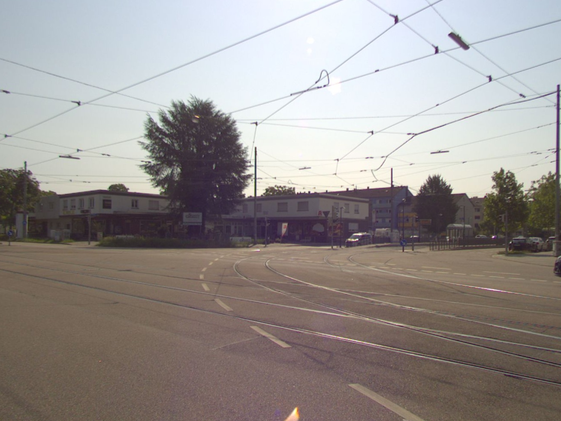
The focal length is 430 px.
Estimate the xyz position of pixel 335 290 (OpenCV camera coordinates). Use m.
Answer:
(1.49, 2.11, 11.48)

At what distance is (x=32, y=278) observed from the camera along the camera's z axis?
13.9m

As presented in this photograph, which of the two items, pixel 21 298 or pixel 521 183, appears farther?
pixel 521 183

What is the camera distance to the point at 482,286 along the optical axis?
514 inches

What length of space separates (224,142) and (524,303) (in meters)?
50.3

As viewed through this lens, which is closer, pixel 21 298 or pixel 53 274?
pixel 21 298

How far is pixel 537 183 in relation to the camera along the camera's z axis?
5067 centimetres

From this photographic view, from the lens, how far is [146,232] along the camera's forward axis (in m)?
62.2

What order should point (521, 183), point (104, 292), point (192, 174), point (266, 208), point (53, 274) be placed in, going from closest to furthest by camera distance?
point (104, 292) < point (53, 274) < point (521, 183) < point (192, 174) < point (266, 208)

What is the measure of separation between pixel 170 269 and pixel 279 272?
15.6 feet

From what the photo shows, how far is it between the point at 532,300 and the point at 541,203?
4748cm

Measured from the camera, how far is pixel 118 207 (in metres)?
62.5

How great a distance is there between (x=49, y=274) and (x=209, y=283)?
255 inches

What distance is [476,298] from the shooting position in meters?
10.3

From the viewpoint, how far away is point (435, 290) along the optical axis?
11.5m

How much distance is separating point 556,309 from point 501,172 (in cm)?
3338

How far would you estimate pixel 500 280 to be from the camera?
14.8 meters

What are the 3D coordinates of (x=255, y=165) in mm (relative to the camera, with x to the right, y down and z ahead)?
(-3044, -5302, 52595)

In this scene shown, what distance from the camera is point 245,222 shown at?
7204cm

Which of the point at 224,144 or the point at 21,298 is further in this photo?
the point at 224,144

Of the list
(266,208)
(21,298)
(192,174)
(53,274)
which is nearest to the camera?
(21,298)

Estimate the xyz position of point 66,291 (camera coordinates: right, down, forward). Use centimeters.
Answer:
(-538, 198, 1084)

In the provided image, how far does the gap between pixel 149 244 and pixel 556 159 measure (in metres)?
37.0
